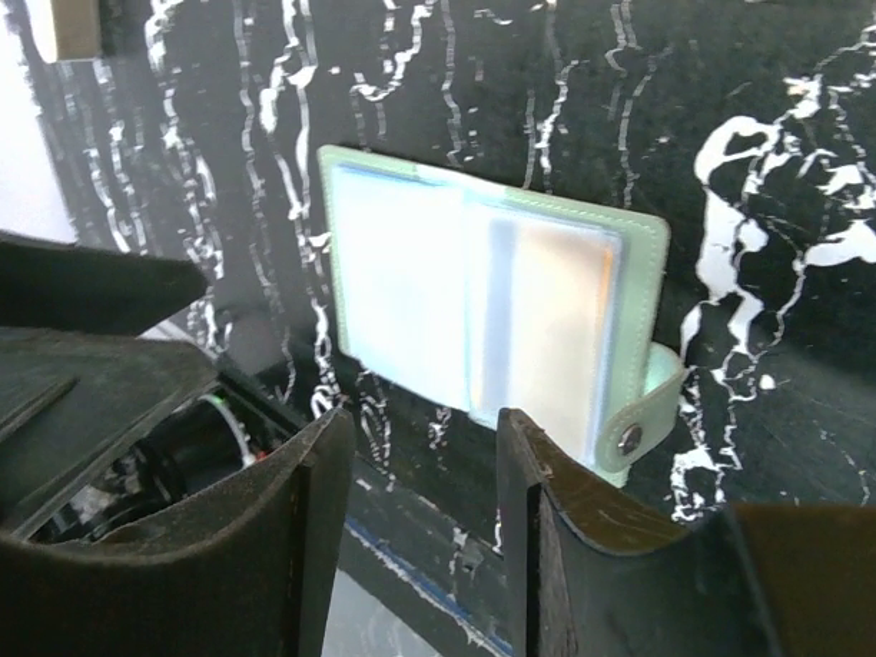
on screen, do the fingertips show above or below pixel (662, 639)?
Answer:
above
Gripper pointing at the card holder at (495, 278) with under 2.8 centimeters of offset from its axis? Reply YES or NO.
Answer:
NO
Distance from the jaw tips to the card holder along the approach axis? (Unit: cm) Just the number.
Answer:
8.2
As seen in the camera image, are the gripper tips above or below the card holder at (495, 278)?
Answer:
below
